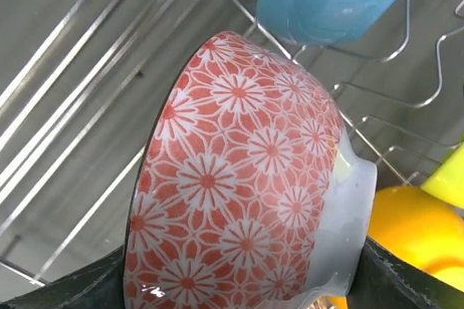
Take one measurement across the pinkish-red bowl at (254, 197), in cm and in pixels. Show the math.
Real span ≈ 6.3 cm
Edge pixels: (139, 178), (365, 235)
Apparent span = √((365 - 139)² + (235 - 178)²) = 233 px
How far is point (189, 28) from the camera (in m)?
0.23
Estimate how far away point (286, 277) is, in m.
0.10
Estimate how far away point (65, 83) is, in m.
0.22
